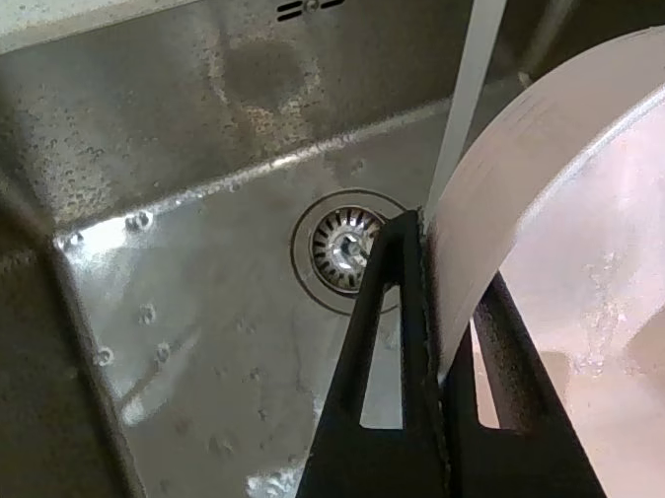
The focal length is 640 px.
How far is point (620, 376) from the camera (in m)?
0.187
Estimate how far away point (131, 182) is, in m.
0.518
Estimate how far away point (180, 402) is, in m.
0.507
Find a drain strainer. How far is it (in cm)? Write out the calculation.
Pixel: (339, 223)
Endpoints: (309, 294), (363, 191)
Size in the image = sqrt((363 - 309)**2 + (294 - 191)**2) = 116 px
Actual size ~ 10.6 cm
Depth = focal length * actual size / size in the image = 640 * 10.6 / 116 = 58.5 cm
